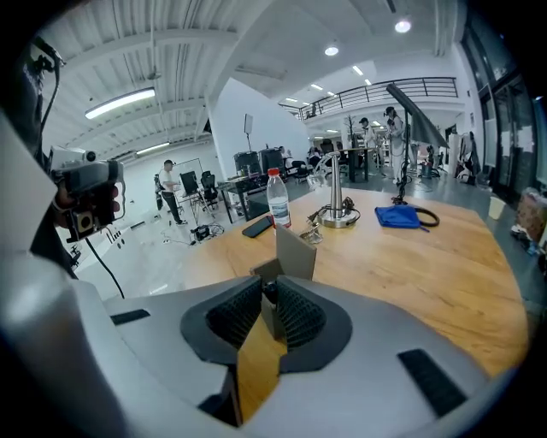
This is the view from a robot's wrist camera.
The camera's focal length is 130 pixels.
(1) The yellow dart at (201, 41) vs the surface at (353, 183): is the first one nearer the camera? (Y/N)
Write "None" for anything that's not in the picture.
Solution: None
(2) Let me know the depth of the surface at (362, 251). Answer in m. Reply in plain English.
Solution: Roughly 0.30 meters from the viewpoint.
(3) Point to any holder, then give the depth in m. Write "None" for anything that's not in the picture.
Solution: (294, 251), 0.16 meters
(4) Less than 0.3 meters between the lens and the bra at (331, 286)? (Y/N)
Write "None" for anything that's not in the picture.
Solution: None
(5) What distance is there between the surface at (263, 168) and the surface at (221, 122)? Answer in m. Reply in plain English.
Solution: Estimated: 1.54 meters.
